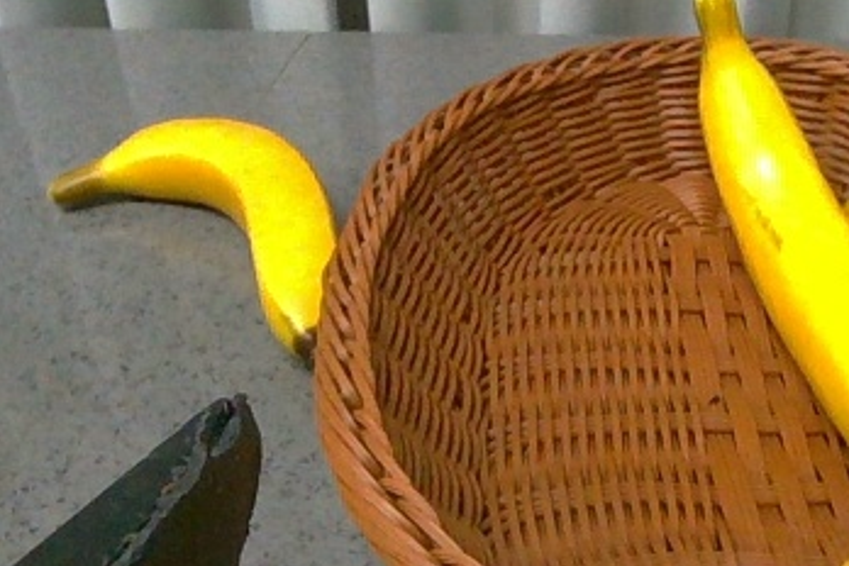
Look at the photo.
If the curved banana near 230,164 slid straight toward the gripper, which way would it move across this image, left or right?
right
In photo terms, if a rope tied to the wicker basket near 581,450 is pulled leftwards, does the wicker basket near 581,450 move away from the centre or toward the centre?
toward the centre
